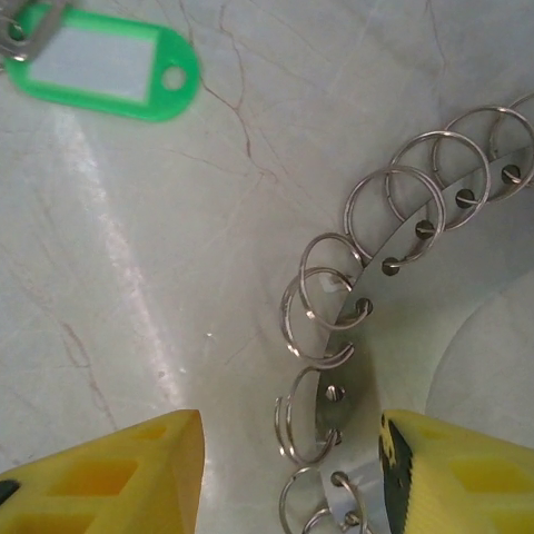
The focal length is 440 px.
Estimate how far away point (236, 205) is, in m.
0.108
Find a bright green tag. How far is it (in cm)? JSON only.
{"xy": [106, 63], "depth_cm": 10.5}
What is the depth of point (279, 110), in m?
0.105
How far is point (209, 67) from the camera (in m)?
0.105
